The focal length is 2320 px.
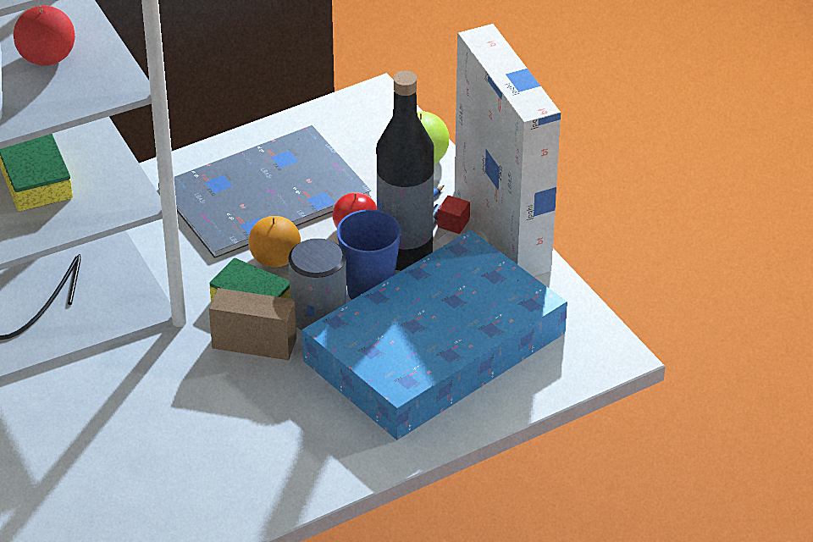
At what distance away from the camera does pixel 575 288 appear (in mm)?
3114

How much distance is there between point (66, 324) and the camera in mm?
3047

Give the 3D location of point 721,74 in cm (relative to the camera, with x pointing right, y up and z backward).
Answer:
(63.1, 39.4, -464.2)

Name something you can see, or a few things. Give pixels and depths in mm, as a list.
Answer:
- cube (453, 214): 3172 mm
- box (434, 333): 2967 mm

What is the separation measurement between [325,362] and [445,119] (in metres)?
1.635

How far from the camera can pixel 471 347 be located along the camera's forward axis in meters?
2.948

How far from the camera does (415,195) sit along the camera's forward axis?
120.01 inches

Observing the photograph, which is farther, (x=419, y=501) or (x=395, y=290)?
(x=419, y=501)

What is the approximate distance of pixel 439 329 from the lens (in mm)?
2973

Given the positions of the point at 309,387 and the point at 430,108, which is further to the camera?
the point at 430,108

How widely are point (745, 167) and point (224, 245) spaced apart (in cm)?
156.4

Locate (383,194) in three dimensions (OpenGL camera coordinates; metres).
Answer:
(-0.031, 0.101, -3.062)

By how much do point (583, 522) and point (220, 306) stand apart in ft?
3.344

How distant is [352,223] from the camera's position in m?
3.066

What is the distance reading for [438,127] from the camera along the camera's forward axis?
3257 mm

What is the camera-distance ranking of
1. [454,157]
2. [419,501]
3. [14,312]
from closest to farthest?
[14,312], [454,157], [419,501]

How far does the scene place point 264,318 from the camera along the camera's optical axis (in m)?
2.970

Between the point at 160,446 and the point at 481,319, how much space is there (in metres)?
0.442
